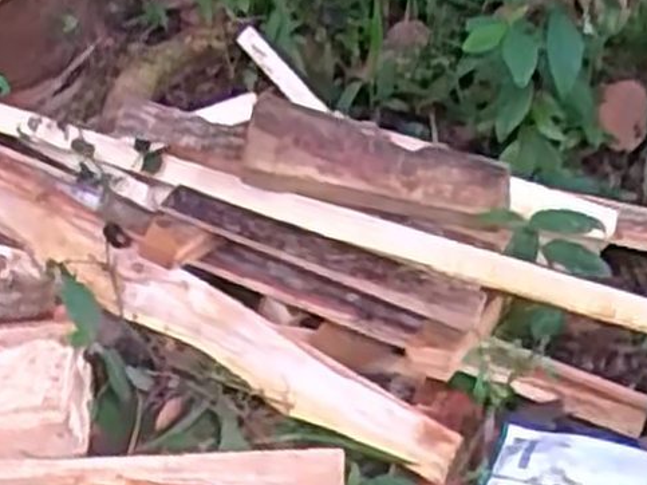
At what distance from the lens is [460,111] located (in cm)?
119.0

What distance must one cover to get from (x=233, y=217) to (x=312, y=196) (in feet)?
0.255

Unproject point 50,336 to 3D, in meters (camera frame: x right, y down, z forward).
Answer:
(-0.231, 0.080, 0.919)

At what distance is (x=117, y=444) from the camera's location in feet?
2.980

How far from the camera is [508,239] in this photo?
922 millimetres

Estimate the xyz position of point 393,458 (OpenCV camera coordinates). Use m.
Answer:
(0.056, 0.173, 0.859)

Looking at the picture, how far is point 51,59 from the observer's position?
4.650ft

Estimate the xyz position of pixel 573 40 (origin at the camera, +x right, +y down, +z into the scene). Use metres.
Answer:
(0.240, -0.193, 1.022)

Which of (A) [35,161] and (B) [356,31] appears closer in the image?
(A) [35,161]

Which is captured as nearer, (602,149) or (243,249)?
(243,249)

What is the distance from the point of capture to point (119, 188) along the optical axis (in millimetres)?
1042

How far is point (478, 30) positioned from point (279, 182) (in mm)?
253

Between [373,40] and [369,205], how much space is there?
15.27 inches

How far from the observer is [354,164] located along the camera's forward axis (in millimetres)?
925

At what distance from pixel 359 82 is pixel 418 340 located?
47.2 cm

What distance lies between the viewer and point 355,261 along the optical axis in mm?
924

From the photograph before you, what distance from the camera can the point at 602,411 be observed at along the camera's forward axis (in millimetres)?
902

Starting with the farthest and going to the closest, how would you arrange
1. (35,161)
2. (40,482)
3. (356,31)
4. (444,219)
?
1. (356,31)
2. (35,161)
3. (444,219)
4. (40,482)

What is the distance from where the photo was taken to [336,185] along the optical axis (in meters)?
0.917

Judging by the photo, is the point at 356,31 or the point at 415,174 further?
the point at 356,31

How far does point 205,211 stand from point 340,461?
0.255 m

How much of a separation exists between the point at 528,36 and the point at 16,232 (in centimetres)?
53.3

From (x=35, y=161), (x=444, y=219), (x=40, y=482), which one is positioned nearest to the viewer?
(x=40, y=482)
